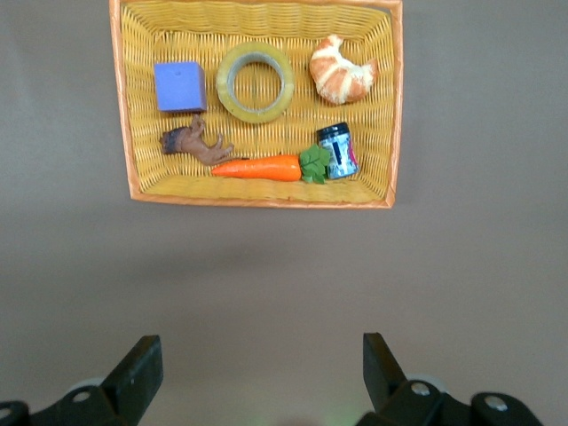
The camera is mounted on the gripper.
### What's the minimum gripper opening that fits around the tape located at column 251, row 52? Answer in a sentence.
It measures about 0.110 m.

